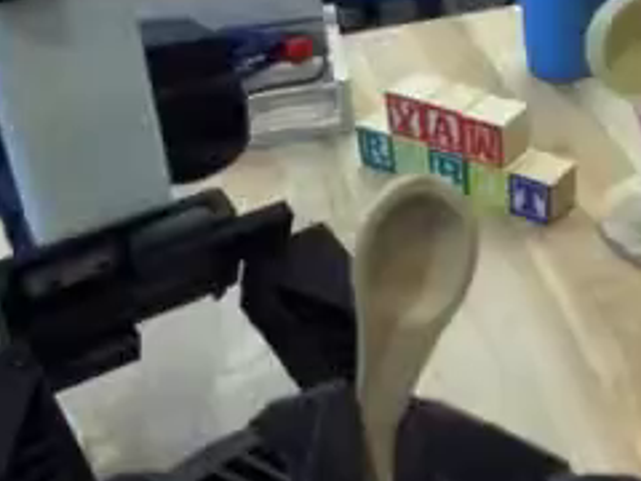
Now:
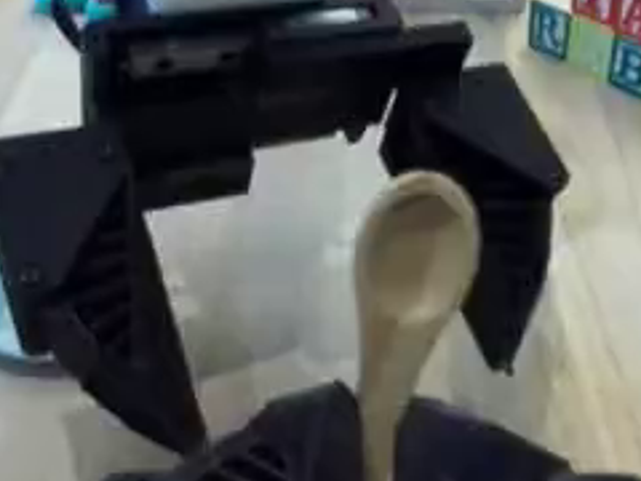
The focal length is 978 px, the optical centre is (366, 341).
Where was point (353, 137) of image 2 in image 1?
[219, 296]
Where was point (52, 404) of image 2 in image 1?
out of view
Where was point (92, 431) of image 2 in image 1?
out of view
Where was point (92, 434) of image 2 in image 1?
out of view
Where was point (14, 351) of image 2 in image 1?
out of view
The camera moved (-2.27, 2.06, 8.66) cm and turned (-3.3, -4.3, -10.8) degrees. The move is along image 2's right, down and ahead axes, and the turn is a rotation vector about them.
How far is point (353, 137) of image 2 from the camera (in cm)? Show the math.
Match in image 1: (219, 296)
Lens distortion: small
With the camera's turn undone = (219, 296) rotated by (3.3, 4.3, 10.8) degrees = (309, 220)
Shift in y = 220 - 137 = 83 px
Pixels from centre = 220 - 341 = -121 px
Depth = (focal length · move down - pixels from centre · move ahead) / shift = (978 · 2.06 - (-121) · 8.66) / 83 = (2014.68 - (-1047.86)) / 83 = 3062.54 / 83 = 36.9 cm
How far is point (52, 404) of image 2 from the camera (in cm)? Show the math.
Match in image 1: out of view, so can't triangulate
Depth ≈ 37.0 cm
